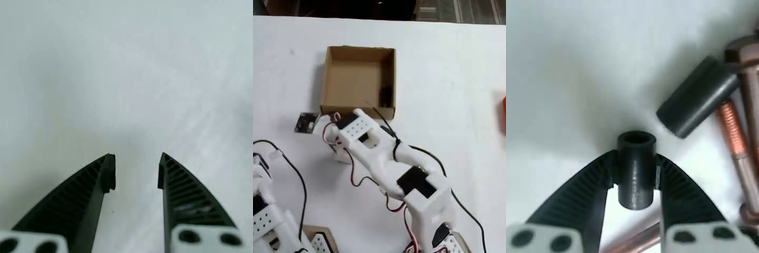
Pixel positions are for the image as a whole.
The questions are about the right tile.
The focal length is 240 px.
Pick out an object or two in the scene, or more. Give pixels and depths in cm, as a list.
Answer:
- black sleeve (636, 192): 11.5 cm

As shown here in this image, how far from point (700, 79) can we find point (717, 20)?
0.96 inches

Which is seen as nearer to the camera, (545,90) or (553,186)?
(545,90)

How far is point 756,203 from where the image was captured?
12.4 cm

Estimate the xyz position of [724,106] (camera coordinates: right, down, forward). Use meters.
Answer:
(0.042, -0.009, 0.106)

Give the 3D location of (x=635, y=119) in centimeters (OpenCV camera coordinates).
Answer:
(0.2, -0.3, 11.4)

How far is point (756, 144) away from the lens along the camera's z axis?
0.377 feet

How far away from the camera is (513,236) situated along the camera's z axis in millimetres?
74

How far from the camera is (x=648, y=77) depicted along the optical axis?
105 mm

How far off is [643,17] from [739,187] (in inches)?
4.00

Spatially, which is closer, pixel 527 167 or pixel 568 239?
pixel 568 239

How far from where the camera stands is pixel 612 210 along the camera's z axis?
13.6cm

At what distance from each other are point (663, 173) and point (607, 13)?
0.235 ft

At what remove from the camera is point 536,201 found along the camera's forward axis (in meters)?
0.133

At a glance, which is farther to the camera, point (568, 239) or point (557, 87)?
point (557, 87)

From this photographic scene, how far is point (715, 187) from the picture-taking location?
130mm

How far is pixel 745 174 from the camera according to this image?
120mm

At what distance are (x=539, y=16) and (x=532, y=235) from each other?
0.260 ft
